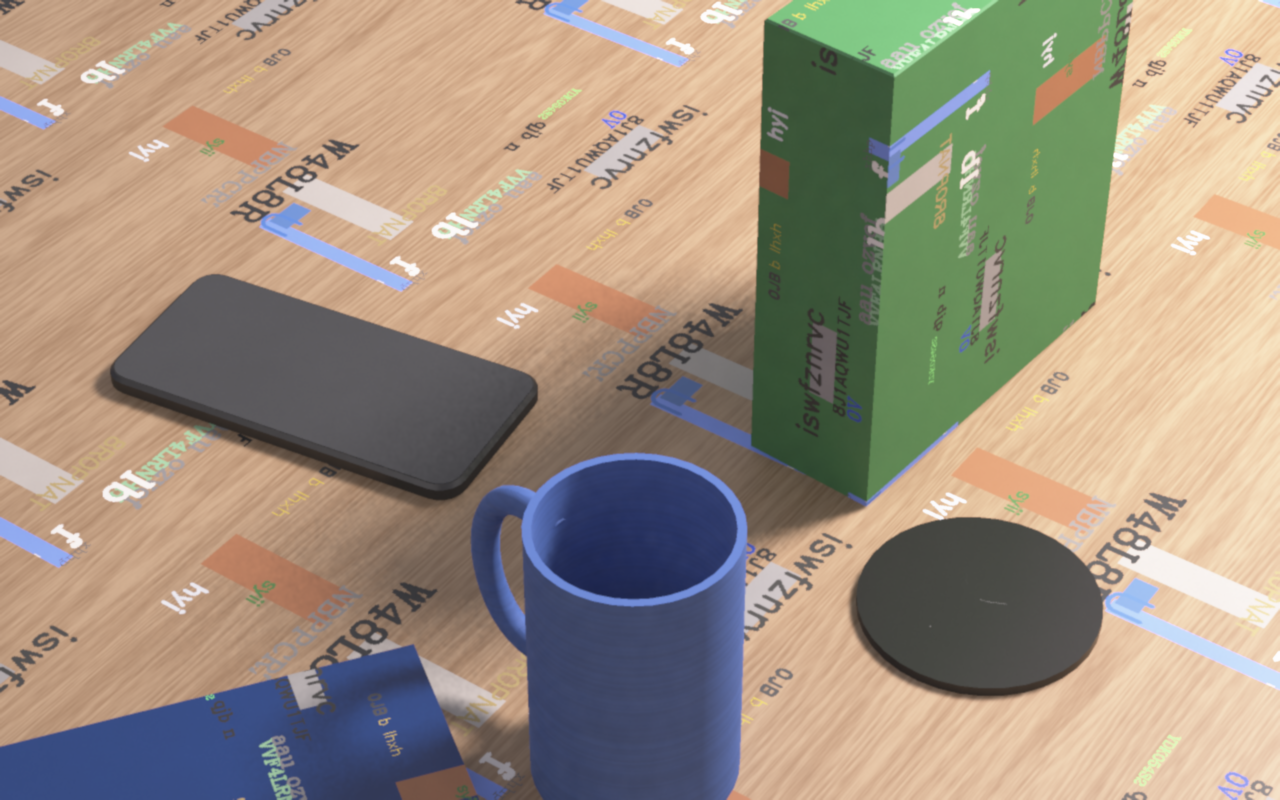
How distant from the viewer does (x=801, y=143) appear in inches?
40.67

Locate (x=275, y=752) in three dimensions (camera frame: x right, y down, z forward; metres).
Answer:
(-0.123, 0.119, 1.001)

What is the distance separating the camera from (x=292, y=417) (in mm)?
1140

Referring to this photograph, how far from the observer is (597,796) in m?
0.977

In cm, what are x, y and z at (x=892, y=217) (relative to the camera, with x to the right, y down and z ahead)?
(8.8, -6.3, 102.9)

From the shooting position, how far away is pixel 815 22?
3.318 feet

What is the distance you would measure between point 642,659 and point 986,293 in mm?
256

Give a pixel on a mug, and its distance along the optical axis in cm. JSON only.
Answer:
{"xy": [625, 660], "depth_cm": 93.3}

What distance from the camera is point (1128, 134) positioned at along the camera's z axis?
129.8 cm

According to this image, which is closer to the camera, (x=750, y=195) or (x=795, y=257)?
(x=795, y=257)

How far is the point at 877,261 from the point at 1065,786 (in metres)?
0.193

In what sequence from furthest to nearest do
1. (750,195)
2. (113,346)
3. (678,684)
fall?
(750,195), (113,346), (678,684)

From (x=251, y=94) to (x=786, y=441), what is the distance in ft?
1.115

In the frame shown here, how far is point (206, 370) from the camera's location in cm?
116.2

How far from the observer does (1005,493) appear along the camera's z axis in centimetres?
111.9

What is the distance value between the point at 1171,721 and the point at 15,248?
0.521 m

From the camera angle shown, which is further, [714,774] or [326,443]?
[326,443]

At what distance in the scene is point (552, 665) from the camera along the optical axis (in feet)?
3.118

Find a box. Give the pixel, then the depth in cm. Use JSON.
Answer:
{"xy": [922, 216], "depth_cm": 104.7}
